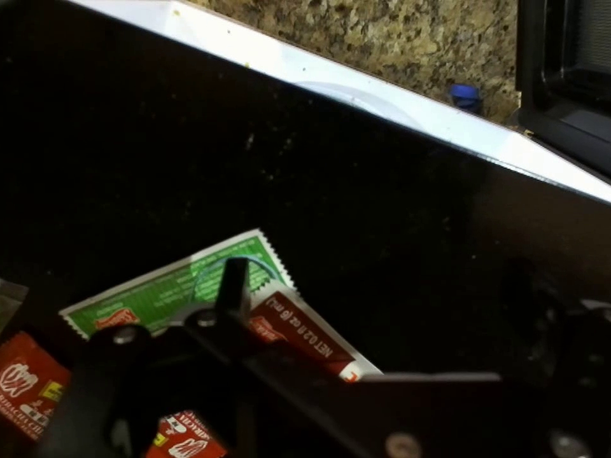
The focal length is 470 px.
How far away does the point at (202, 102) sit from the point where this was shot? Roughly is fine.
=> 6 inches
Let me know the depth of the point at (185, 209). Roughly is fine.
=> 7 inches
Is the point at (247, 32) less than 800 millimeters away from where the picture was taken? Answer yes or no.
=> yes
